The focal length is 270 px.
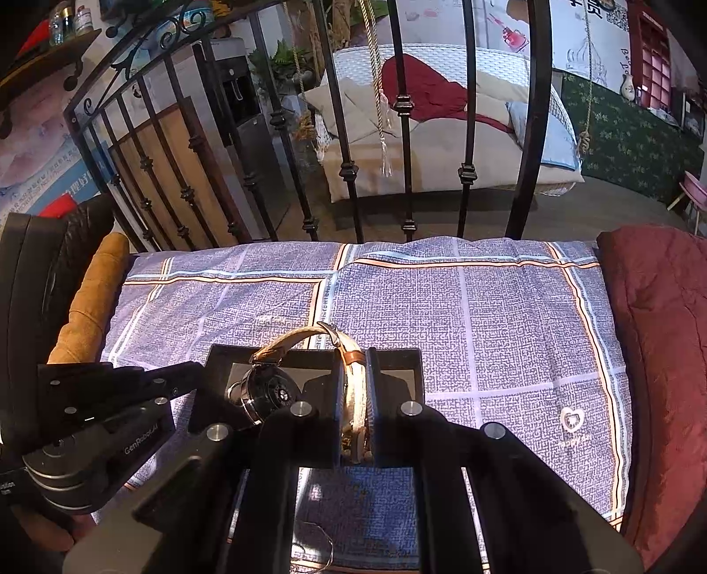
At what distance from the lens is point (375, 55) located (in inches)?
13.44

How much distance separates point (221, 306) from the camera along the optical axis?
319 millimetres

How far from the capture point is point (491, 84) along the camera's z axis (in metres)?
0.93

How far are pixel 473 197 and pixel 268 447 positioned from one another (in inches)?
56.12

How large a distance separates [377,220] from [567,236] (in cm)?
95.0

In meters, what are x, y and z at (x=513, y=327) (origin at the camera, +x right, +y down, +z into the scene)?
(0.167, 0.044, 0.244)

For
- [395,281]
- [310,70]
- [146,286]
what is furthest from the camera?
[310,70]

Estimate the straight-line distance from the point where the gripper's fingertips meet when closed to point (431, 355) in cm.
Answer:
14.3

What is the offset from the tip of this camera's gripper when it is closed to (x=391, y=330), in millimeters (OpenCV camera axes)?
(39, 9, 143)

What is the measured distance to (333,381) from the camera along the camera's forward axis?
9.7 centimetres

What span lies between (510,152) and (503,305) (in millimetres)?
893

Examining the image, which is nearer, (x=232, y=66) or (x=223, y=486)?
(x=223, y=486)

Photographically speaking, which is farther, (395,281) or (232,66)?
(232,66)

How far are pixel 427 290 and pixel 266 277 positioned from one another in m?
0.20

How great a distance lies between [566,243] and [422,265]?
0.23m

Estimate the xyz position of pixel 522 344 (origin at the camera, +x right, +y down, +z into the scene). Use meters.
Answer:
(0.170, 0.059, 0.231)

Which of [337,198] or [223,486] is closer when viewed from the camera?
[223,486]

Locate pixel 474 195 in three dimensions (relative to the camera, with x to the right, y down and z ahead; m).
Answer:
(0.625, -0.458, 1.239)

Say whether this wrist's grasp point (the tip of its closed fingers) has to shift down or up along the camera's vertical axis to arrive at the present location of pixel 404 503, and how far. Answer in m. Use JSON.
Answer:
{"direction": "down", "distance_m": 0.138}

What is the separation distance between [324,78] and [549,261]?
4.140ft

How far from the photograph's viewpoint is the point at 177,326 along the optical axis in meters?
0.31

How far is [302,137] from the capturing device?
90.2 centimetres

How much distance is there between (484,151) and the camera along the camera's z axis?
84.4 cm

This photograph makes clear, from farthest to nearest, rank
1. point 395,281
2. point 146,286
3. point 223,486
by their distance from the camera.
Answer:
1. point 146,286
2. point 395,281
3. point 223,486

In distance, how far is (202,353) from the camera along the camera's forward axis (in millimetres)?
278

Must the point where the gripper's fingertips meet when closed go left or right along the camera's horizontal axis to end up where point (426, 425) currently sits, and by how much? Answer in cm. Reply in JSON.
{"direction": "right", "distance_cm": 2.0}

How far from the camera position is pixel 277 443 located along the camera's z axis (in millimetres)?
62
